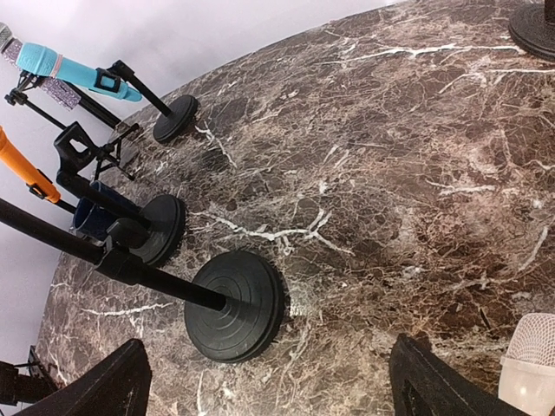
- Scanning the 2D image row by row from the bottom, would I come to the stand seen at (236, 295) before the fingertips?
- No.
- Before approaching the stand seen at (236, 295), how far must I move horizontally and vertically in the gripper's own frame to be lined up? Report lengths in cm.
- 3.2cm left, 10.1cm down.
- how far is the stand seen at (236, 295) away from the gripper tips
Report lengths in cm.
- 17.9cm.
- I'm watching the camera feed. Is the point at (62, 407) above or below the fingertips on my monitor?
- Below.
